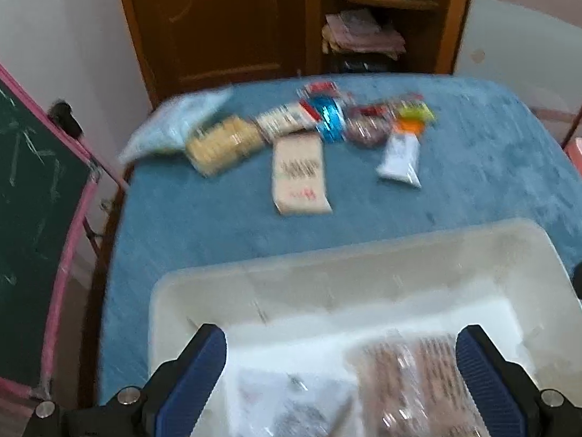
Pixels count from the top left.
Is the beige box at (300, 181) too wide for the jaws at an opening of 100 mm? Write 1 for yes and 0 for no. 0
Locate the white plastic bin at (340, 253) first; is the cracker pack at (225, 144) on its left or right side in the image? left
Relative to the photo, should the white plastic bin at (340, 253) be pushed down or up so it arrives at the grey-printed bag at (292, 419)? down
